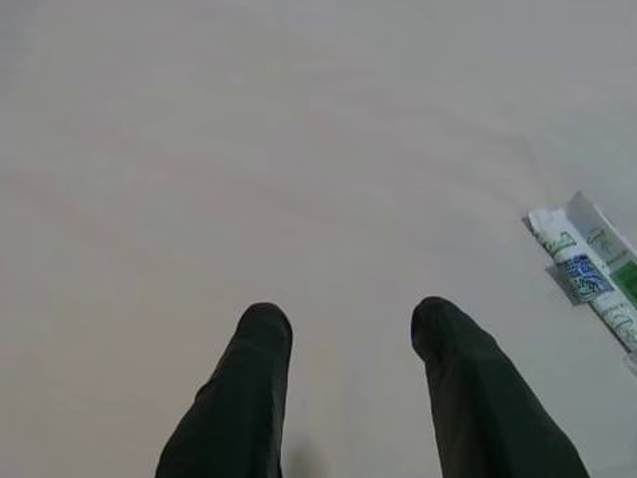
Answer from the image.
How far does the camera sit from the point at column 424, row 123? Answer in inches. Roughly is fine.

roughly 13 inches

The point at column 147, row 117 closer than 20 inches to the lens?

yep

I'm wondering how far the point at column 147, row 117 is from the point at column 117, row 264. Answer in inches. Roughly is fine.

roughly 4 inches

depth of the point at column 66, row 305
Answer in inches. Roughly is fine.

roughly 9 inches

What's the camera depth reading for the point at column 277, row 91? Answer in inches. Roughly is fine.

roughly 14 inches

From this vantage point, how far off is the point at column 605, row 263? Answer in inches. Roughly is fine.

roughly 10 inches

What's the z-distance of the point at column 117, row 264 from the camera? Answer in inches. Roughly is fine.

roughly 9 inches

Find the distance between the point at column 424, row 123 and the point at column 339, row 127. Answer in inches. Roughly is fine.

roughly 2 inches

